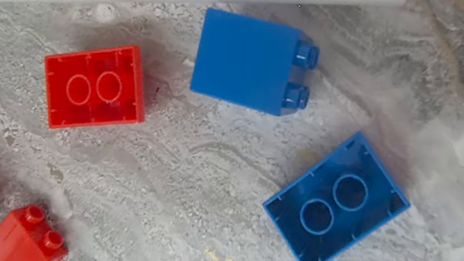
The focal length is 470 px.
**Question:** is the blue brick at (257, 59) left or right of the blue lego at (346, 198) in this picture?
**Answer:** left

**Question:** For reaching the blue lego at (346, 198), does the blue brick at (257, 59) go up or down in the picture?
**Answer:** down

